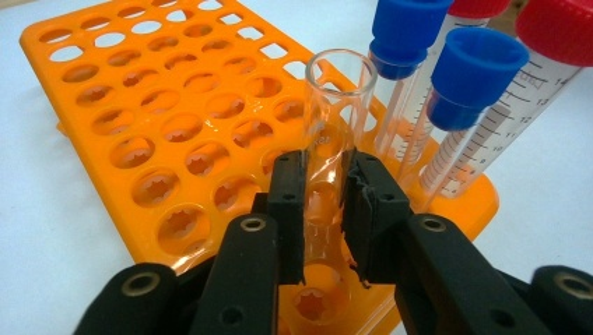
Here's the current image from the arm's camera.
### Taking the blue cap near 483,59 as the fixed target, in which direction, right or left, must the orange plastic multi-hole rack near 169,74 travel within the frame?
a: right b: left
a

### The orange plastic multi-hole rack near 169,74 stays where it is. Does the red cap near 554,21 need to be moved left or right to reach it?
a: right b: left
b

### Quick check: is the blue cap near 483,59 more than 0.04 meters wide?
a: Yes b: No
b

